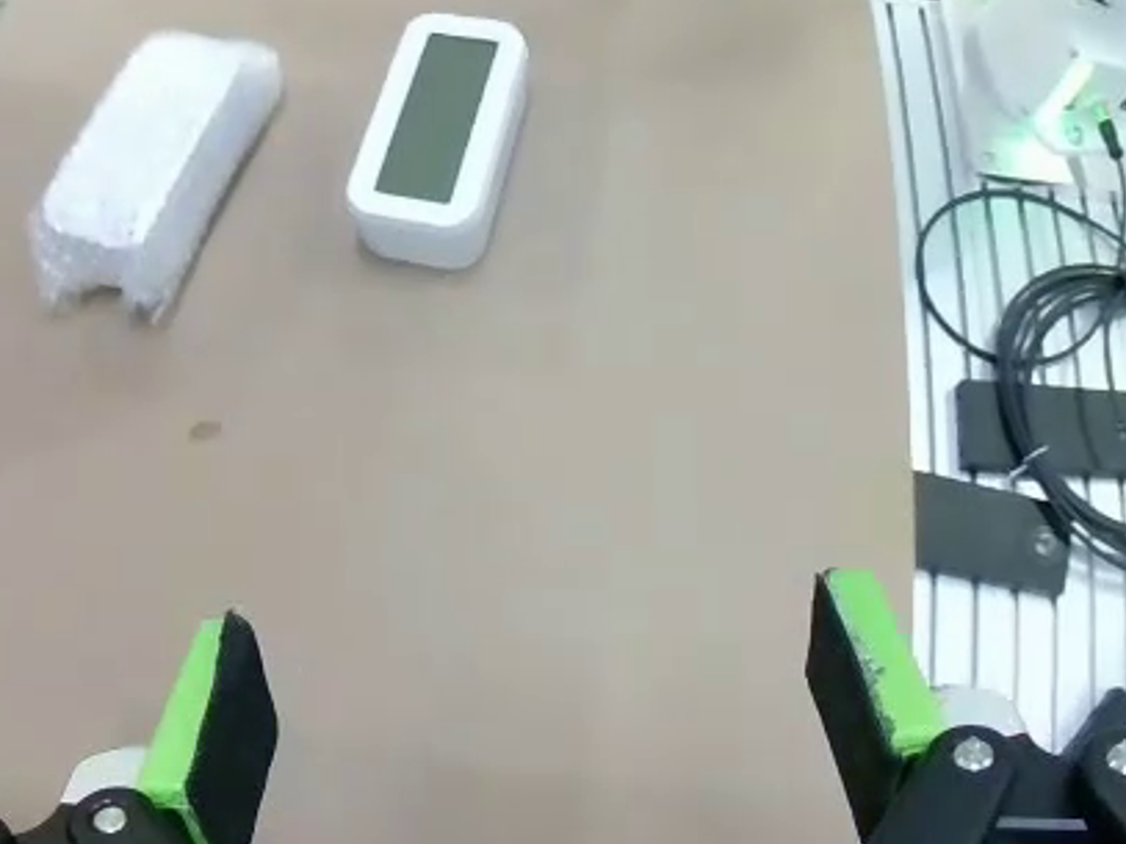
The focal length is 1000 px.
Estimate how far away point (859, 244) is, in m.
0.517
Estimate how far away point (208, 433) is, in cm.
50.2
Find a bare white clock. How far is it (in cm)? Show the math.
Pixel: (441, 136)
Edge pixels: (372, 121), (509, 155)
Apparent size = sqrt((509 - 372)^2 + (155 - 121)^2) = 141 px
Physical size ≈ 7.4 cm
Distance = focal length * physical size / apparent size = 1000 * 7.4 / 141 = 52.5 cm
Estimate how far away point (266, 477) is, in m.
0.489
